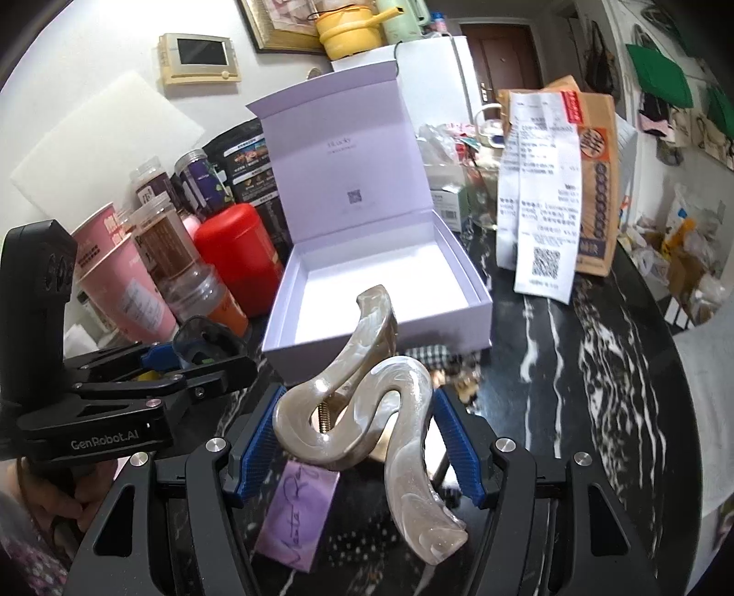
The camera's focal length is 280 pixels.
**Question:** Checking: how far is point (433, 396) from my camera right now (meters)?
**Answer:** About 0.104 m from the camera.

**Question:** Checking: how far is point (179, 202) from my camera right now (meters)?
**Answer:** About 0.355 m from the camera.

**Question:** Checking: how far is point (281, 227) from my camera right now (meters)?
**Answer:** About 0.430 m from the camera.

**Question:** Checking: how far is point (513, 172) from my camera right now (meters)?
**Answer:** About 0.266 m from the camera.

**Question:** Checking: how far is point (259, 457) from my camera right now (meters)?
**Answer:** About 0.078 m from the camera.

